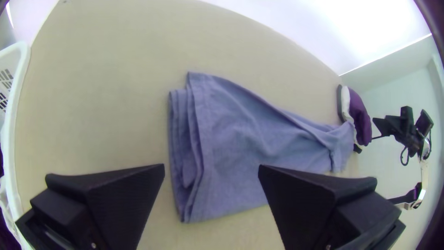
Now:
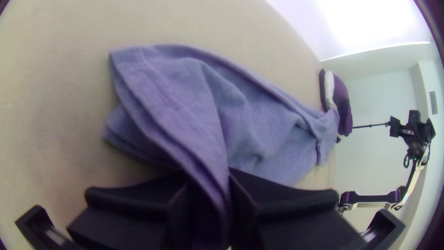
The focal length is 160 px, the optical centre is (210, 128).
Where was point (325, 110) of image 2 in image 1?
[341, 123]
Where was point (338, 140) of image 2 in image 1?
[358, 150]
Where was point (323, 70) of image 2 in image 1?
[340, 85]
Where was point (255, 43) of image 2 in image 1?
[270, 78]
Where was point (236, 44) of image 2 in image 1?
[255, 83]
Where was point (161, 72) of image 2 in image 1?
[212, 110]
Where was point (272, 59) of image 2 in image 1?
[285, 88]
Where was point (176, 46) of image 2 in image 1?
[218, 92]
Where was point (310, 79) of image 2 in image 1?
[325, 97]
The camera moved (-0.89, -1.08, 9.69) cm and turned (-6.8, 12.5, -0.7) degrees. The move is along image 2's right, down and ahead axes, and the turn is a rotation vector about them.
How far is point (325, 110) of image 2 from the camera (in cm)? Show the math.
Match in image 1: (341, 123)
Lens distortion: too large to triangulate
Estimated depth ≈ 48.8 cm
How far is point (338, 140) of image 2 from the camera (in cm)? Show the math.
Match in image 1: (358, 150)
Lens distortion: too large to triangulate
Estimated depth ≈ 58.2 cm
